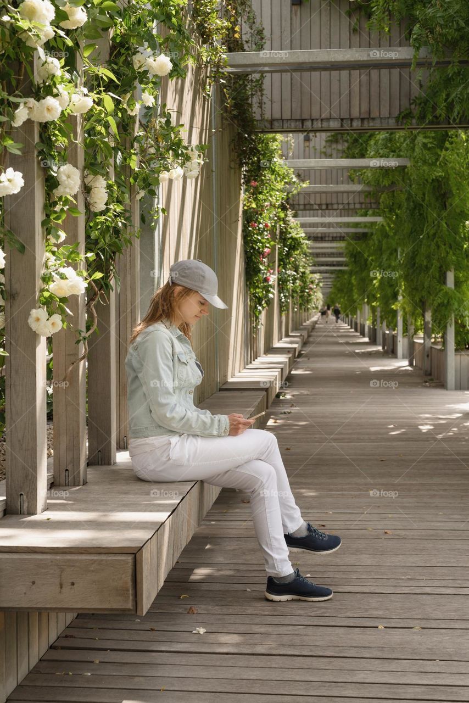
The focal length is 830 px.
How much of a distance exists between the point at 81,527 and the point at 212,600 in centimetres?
109

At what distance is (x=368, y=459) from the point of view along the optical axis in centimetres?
687

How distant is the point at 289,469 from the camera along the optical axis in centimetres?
649

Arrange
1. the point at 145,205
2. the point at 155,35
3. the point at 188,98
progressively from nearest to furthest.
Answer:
1. the point at 155,35
2. the point at 145,205
3. the point at 188,98

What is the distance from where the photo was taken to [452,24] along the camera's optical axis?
664cm

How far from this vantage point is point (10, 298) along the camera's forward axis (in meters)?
2.83

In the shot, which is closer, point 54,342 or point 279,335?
point 54,342

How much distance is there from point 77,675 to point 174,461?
93 cm

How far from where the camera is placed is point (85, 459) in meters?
3.40

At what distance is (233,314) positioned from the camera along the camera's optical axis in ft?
31.2

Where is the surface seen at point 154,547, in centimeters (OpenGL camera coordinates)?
(-26, -63, -266)

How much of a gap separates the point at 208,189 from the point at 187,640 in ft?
16.4

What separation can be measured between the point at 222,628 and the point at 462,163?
888 centimetres

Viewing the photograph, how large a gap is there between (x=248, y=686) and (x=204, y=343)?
14.0 feet

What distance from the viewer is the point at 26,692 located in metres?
2.76

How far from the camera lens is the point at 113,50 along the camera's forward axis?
12.6 feet

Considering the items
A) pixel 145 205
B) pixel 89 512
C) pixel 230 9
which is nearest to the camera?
pixel 89 512

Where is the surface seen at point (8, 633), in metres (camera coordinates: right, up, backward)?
(-0.74, -0.92, -2.71)

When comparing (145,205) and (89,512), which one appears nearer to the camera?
(89,512)

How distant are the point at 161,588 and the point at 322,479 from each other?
8.22ft

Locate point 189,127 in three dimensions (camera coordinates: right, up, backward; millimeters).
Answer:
(-340, 1700, -6320)

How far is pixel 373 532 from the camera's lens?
4.65m

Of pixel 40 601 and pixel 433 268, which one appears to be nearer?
pixel 40 601
